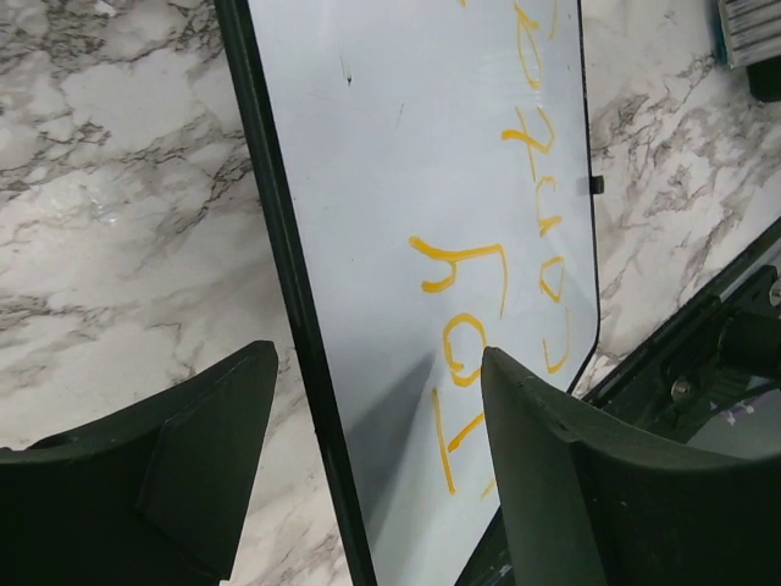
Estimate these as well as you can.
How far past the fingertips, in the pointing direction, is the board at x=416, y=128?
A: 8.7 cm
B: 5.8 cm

B

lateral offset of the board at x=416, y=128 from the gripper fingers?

right by 1.4 cm

